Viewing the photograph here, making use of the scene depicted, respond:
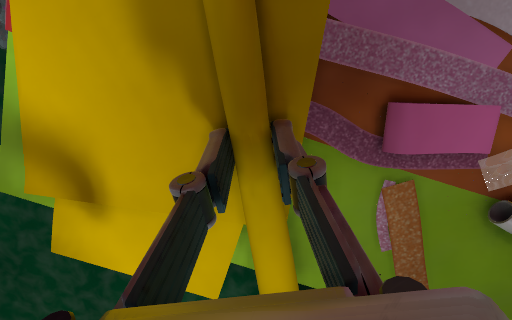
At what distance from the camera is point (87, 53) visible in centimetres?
18.7

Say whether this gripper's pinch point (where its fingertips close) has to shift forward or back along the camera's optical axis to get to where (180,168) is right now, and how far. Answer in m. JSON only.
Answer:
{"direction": "forward", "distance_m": 0.035}

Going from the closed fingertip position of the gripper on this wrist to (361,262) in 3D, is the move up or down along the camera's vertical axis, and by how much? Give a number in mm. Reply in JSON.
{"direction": "down", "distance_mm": 34}

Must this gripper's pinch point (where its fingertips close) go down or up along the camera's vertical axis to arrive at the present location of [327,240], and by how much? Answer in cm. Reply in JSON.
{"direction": "down", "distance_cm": 2.8}

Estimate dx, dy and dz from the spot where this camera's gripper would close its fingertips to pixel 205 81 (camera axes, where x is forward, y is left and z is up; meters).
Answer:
(0.017, 0.031, 0.048)

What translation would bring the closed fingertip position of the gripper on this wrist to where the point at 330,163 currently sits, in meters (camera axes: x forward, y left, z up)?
(0.032, -0.056, -0.007)

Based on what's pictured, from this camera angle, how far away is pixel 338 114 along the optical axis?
19.2cm

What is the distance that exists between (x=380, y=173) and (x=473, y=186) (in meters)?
0.067

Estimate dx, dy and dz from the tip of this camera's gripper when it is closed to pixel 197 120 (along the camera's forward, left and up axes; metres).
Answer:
(0.025, 0.038, 0.023)

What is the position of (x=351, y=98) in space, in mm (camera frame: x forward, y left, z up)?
(189, -64, 41)

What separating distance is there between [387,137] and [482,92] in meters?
0.068

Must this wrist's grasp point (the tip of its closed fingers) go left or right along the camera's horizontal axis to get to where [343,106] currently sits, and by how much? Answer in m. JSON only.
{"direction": "right", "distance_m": 0.061}

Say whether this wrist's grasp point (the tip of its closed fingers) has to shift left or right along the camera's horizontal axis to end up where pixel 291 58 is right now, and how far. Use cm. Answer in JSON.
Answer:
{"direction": "right", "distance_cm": 2.5}

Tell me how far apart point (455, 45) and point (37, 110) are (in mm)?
282

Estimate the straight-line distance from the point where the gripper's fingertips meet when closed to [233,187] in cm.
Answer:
4.7

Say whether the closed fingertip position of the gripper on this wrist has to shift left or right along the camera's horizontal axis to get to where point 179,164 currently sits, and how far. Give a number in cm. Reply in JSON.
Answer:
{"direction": "left", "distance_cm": 5.3}

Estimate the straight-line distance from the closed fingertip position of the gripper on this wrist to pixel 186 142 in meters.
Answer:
0.056

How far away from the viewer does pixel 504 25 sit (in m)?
0.173

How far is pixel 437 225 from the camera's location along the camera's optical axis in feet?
0.700

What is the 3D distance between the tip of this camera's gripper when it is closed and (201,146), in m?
0.047
